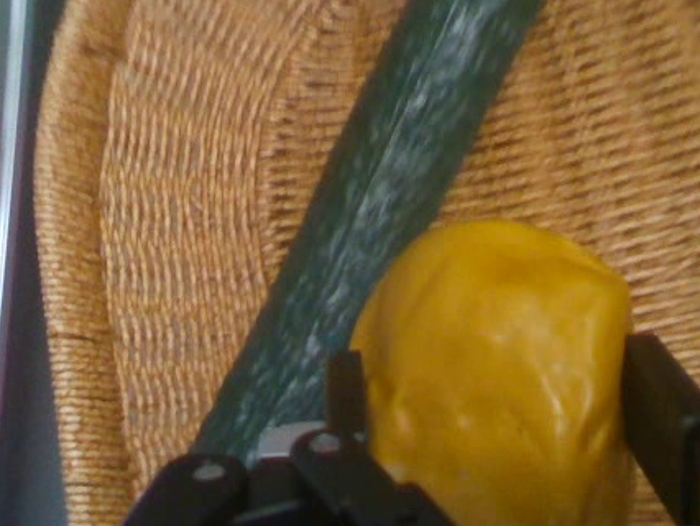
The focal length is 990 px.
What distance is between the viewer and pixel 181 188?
34.9cm

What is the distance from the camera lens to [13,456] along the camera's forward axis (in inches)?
19.57

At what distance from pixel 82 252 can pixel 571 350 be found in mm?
196

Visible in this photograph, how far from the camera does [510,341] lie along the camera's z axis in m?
0.173

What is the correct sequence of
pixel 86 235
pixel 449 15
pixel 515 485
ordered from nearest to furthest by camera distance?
pixel 515 485 → pixel 449 15 → pixel 86 235

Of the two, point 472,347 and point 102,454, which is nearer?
point 472,347

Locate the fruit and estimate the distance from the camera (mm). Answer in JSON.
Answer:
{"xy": [495, 327], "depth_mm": 175}

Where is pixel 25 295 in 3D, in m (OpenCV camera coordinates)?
(-0.164, 0.016, 0.500)

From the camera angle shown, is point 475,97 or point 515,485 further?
point 475,97

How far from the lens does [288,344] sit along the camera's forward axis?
0.285 meters

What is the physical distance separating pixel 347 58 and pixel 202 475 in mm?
238

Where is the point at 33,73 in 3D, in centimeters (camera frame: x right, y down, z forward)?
(-15.9, -9.6, 49.4)

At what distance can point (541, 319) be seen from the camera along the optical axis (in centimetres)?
17.4

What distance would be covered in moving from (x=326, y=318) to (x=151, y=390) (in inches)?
2.93

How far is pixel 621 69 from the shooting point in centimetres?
31.0

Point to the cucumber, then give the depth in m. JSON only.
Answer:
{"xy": [429, 130], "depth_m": 0.291}

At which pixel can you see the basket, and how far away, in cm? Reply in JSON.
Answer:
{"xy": [115, 247], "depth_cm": 33.1}

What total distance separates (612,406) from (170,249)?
20.3 centimetres

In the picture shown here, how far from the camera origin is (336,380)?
0.553 ft

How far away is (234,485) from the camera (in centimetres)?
13.1
